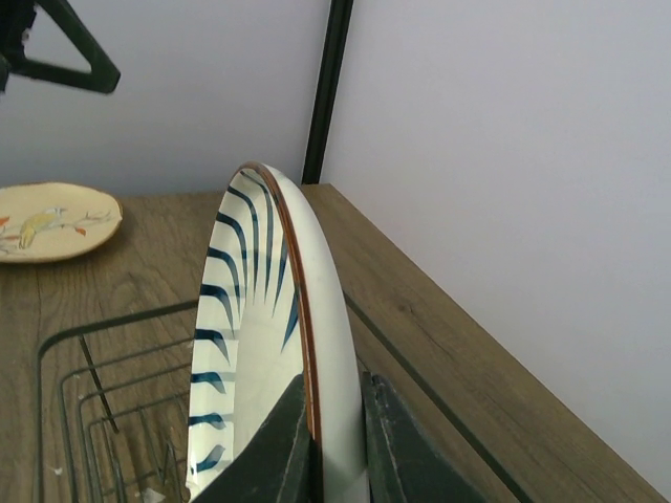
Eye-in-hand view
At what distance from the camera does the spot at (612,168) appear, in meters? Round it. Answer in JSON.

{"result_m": 0.41}

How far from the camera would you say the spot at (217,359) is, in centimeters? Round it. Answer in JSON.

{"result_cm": 22}

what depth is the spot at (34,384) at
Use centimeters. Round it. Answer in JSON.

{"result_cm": 38}

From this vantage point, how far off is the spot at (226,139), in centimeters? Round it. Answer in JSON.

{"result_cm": 78}

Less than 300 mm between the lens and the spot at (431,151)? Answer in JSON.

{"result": false}

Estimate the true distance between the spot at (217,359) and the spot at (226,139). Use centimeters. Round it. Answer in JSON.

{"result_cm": 64}

